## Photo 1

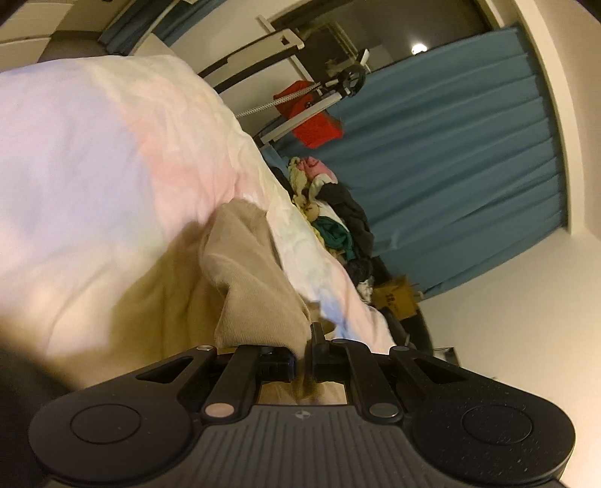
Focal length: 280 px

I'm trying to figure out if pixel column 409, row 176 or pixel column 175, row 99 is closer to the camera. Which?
pixel column 175, row 99

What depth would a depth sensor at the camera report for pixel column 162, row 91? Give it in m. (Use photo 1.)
0.38

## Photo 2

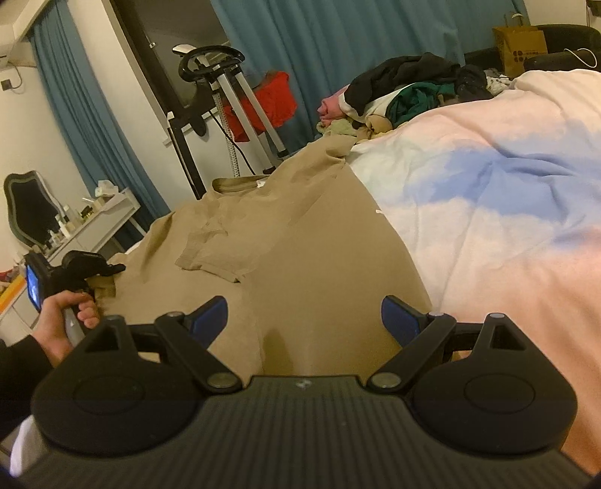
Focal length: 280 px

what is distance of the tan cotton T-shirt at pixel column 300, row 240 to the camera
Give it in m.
0.29

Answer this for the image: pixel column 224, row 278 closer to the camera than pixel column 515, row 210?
no

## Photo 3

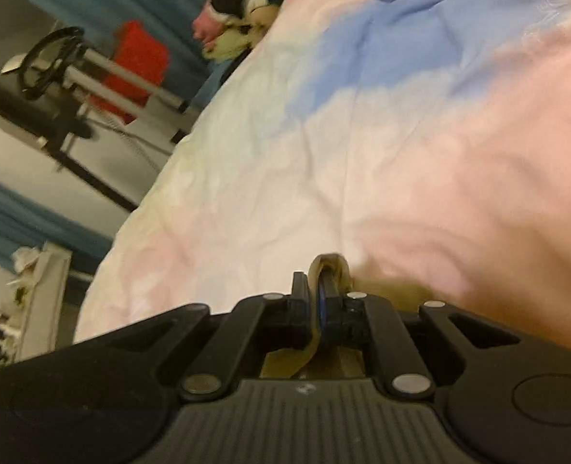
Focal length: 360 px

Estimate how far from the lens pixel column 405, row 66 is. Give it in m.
0.22

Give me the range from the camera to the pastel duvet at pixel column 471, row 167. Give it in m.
0.16

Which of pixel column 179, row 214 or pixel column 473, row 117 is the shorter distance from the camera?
pixel column 473, row 117

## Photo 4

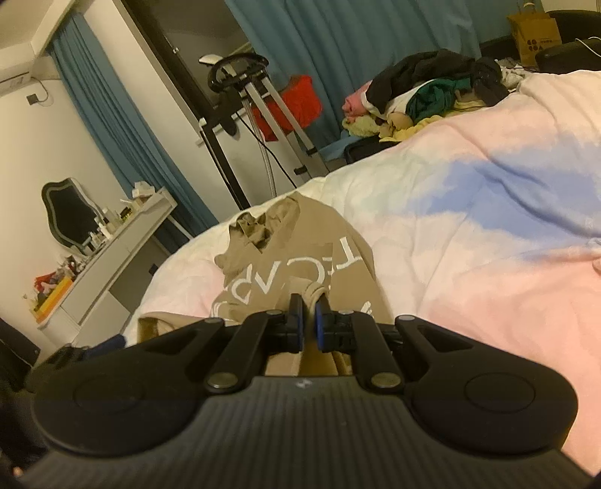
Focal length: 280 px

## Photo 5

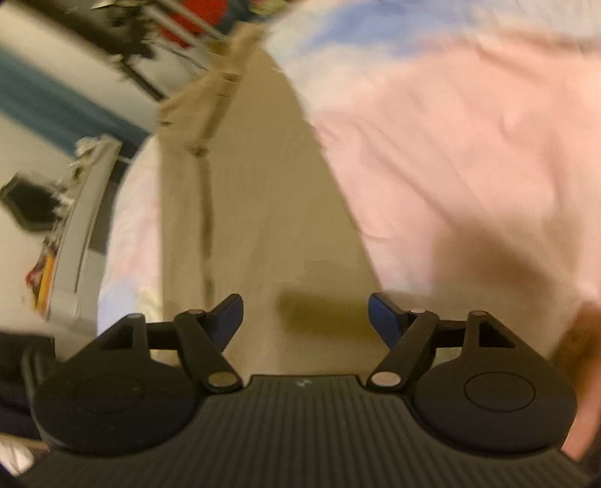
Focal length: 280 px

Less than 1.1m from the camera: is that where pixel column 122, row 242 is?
yes

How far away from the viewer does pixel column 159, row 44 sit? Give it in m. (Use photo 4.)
1.43

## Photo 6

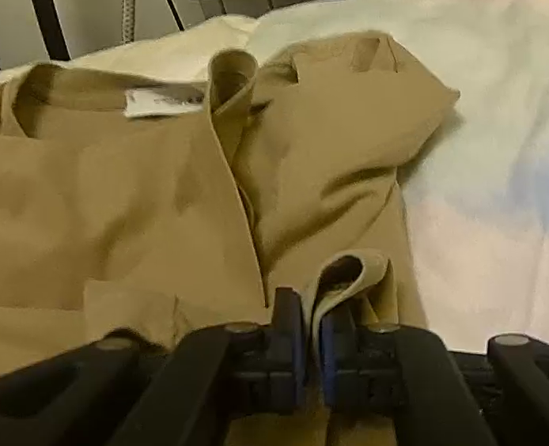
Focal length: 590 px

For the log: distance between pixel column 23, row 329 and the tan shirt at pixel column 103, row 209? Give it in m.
0.07

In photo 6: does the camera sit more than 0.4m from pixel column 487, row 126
no

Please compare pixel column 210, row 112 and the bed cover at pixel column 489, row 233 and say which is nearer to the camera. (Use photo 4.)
bed cover at pixel column 489, row 233

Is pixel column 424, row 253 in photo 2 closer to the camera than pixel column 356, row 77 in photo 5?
yes

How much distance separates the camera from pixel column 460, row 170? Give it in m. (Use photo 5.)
0.16

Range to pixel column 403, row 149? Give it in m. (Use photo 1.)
1.55

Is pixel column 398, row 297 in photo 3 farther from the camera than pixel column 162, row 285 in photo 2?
no

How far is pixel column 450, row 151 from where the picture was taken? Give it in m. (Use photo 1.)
1.51

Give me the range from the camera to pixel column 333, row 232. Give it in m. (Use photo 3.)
0.22

